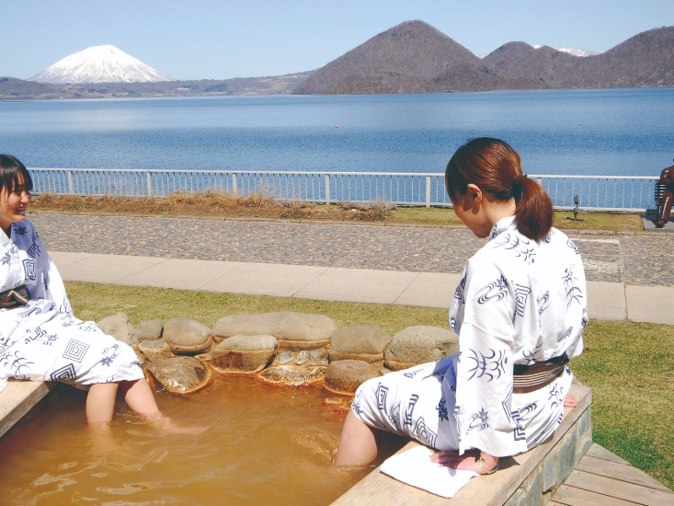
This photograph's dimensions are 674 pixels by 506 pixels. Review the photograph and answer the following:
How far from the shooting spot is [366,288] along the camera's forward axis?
890 centimetres

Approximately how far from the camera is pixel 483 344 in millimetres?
2797

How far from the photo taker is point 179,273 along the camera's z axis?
9.86 m

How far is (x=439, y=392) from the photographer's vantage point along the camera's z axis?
324 centimetres

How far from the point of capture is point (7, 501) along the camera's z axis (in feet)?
12.6

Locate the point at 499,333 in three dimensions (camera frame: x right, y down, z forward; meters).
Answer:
(0.63, 0.31, 2.78)

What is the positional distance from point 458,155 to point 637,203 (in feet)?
81.2

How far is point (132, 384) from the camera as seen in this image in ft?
14.7

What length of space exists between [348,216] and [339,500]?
12.5 meters

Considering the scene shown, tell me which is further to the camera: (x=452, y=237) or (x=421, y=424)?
(x=452, y=237)

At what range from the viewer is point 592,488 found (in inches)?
137

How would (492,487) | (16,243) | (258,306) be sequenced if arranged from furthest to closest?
(258,306)
(16,243)
(492,487)

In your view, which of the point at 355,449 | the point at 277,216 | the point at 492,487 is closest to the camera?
the point at 492,487

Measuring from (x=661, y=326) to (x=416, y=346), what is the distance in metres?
3.22

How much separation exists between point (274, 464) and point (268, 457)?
9 centimetres

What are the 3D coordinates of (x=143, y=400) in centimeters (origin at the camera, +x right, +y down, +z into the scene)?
(-122, 93, 449)

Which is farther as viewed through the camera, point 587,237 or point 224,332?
point 587,237

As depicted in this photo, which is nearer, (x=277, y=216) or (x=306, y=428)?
(x=306, y=428)

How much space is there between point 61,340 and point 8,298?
438 millimetres

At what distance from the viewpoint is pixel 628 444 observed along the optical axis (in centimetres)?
449

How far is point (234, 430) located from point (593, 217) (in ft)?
40.1

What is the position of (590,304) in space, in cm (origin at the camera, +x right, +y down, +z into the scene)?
(282, 58, 792)

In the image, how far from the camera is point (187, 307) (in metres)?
8.04
